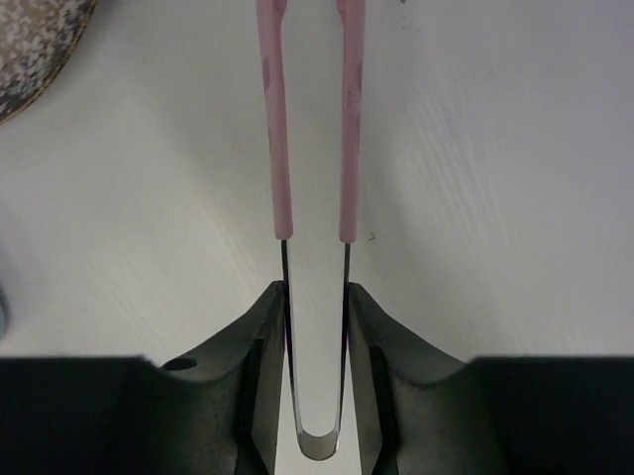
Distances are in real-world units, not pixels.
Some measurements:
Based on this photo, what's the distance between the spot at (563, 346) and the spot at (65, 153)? 31.9 cm
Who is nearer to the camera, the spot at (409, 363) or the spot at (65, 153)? The spot at (409, 363)
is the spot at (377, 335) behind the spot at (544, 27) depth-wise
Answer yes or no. No
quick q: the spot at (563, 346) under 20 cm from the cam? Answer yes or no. No
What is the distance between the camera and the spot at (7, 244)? 23.6 cm
